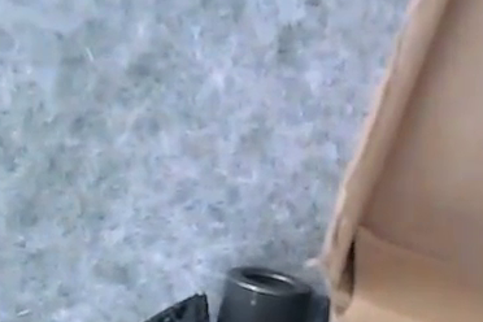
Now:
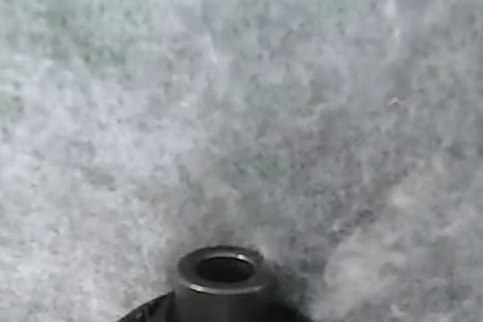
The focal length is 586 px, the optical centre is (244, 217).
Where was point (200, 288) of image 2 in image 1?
moved
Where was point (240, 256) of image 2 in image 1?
moved
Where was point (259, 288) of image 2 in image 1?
moved
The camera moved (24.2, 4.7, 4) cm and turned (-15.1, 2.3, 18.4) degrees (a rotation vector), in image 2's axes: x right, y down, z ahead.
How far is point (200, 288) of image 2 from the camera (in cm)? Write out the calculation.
Same point in image 1: it moved, so can't triangulate
Estimated depth ~ 10.4 cm
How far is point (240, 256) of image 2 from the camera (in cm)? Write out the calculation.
Same point in image 1: it moved, so can't triangulate
Estimated depth ~ 11.5 cm
